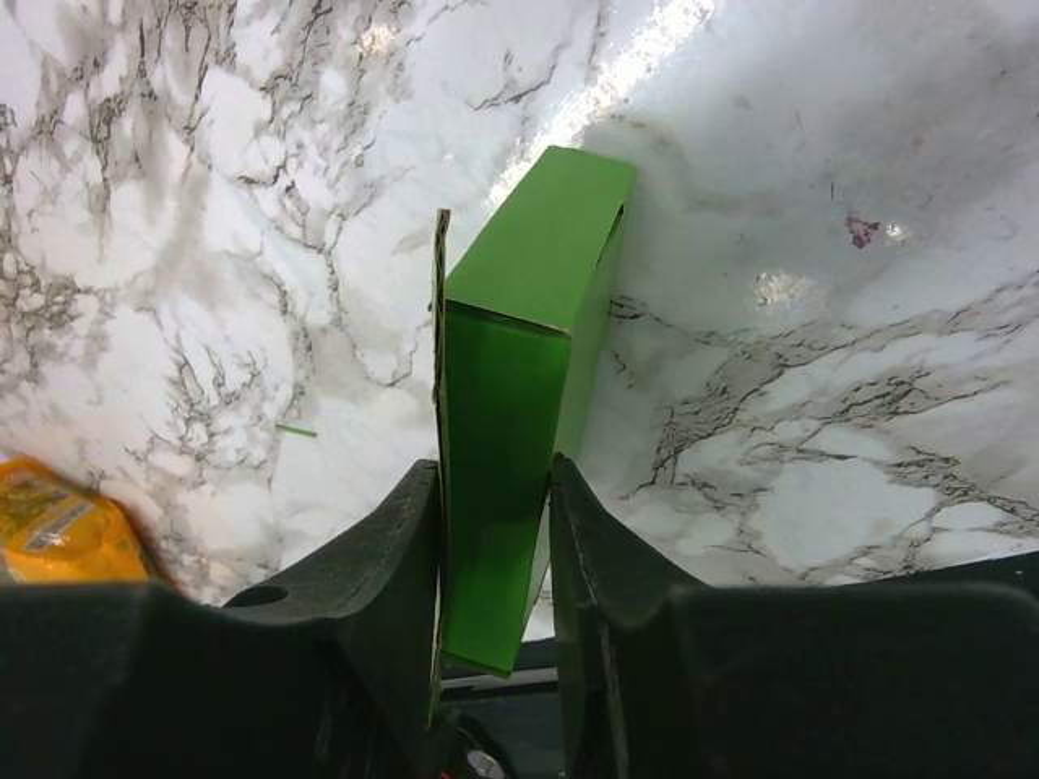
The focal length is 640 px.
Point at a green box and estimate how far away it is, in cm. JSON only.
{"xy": [528, 291], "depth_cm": 12.0}
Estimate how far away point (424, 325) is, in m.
0.241
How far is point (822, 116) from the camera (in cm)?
14.7
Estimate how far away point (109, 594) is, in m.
0.035
